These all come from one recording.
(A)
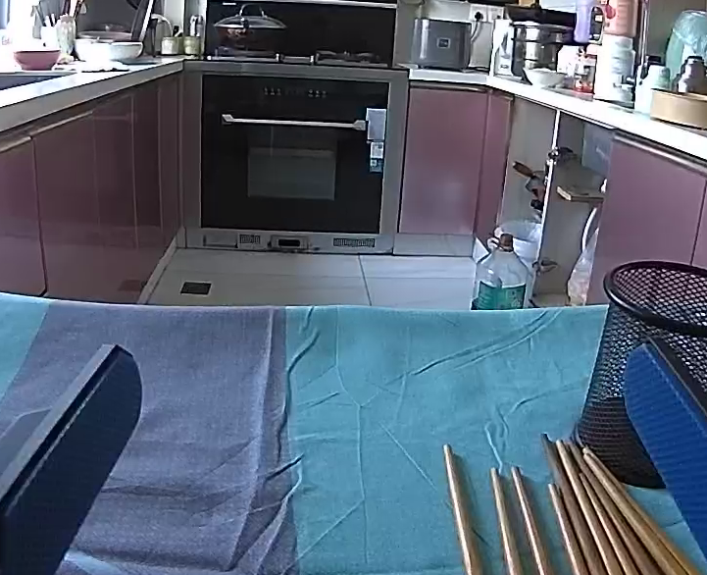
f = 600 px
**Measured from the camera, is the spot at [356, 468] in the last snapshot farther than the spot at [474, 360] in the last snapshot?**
No.

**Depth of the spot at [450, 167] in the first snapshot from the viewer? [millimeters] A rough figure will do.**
2411

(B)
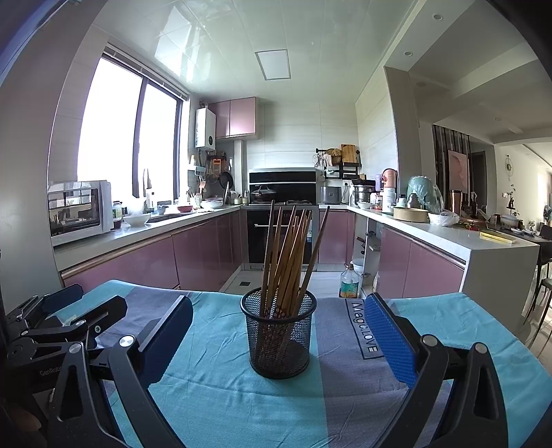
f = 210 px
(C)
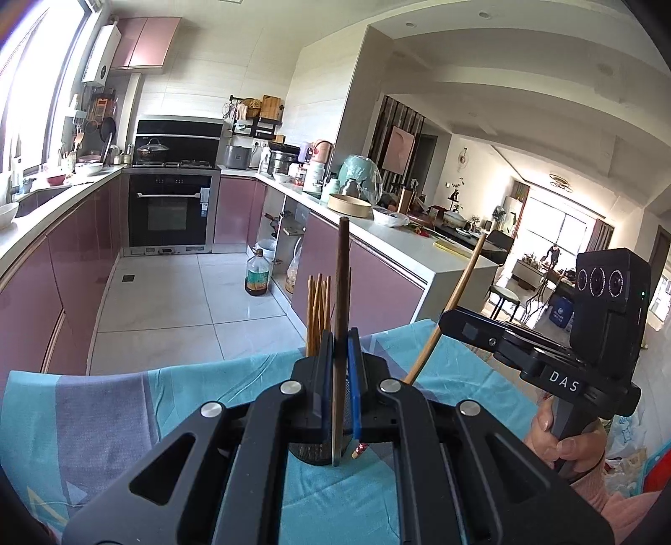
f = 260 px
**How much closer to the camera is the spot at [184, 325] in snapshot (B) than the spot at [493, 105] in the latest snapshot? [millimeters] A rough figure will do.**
2037

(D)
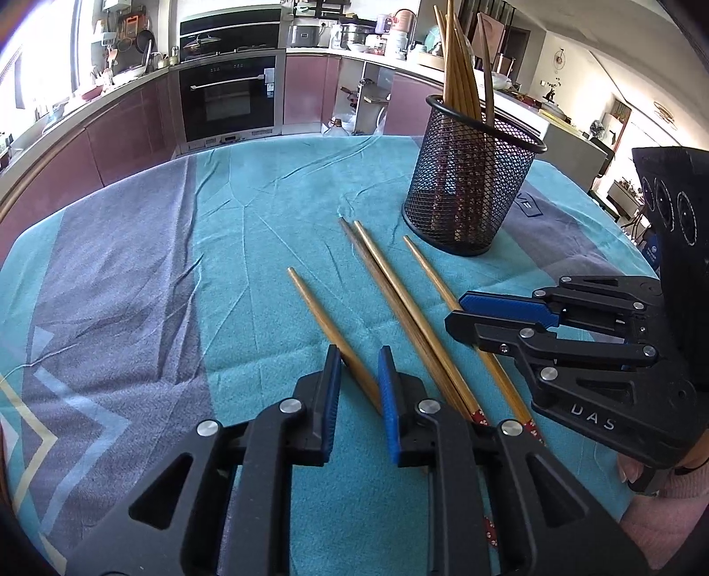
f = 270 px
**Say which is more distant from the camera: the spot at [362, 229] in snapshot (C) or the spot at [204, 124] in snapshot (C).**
spot at [204, 124] in snapshot (C)

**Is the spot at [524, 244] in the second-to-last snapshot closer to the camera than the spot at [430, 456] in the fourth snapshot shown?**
No.

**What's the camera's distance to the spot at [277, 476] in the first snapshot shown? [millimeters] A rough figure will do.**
283

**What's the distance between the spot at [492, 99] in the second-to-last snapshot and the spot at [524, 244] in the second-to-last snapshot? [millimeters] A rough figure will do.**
3913

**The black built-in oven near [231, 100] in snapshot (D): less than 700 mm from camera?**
No.

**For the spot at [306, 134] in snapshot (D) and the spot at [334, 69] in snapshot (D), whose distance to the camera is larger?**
spot at [306, 134] in snapshot (D)

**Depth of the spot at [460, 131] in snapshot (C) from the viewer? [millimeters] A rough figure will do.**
3577

